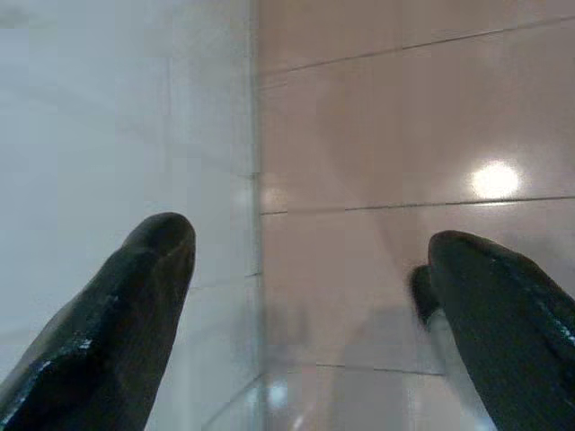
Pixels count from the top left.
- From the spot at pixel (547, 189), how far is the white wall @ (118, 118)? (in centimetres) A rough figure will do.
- 63 centimetres.
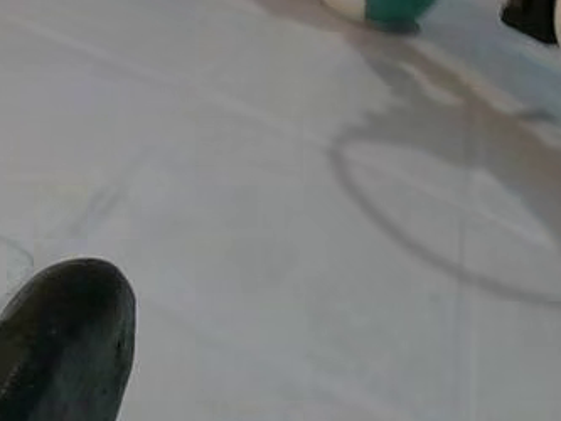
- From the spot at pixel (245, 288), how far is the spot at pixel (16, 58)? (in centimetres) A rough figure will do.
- 14 centimetres.
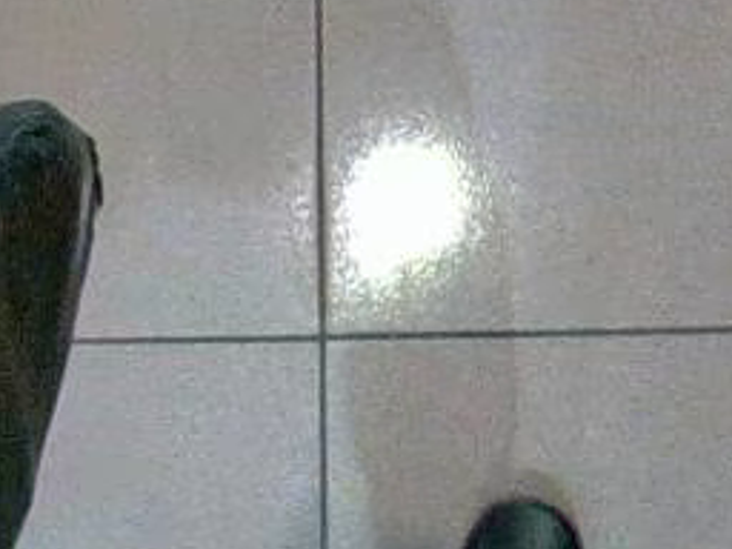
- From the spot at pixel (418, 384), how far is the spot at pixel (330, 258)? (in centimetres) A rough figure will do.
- 9 centimetres.
